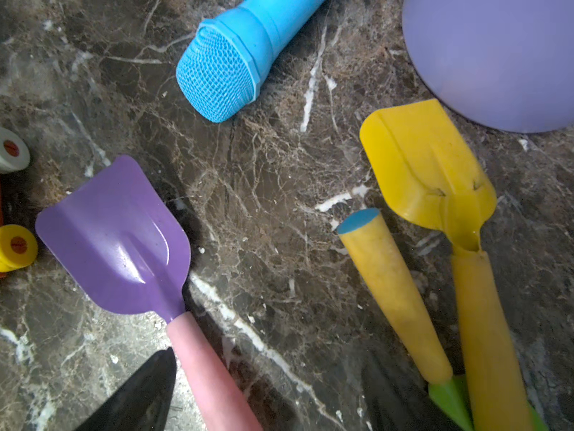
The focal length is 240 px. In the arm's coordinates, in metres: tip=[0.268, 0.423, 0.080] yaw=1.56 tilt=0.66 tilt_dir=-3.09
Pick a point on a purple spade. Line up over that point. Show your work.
Purple spade: pixel (112, 234)
Going straight down, the gripper lands at: (272, 325)
Error right in the image ≈ -0.106 m
Error up in the image ≈ 0.054 m
Image right, in the arm's axes = (cos(yaw), sin(yaw)) = (cos(1.56), sin(1.56)) = (0.011, 1.000)
Image up, in the arm's axes = (-sin(yaw), cos(yaw)) = (-1.000, 0.011)
Move = error right × image right + error up × image up = -0.106 × (0.011, 1.000) + 0.054 × (-1.000, 0.011) = (-0.055, -0.105) m
Goal = tip + move = (0.268, 0.423) + (-0.055, -0.105) = (0.213, 0.318) m
Length of the move = √((-0.055)² + (-0.105)²) = 0.119 m
Lined up before the move (within 0.02 m)? 0.119 ≥ 0.02, so no
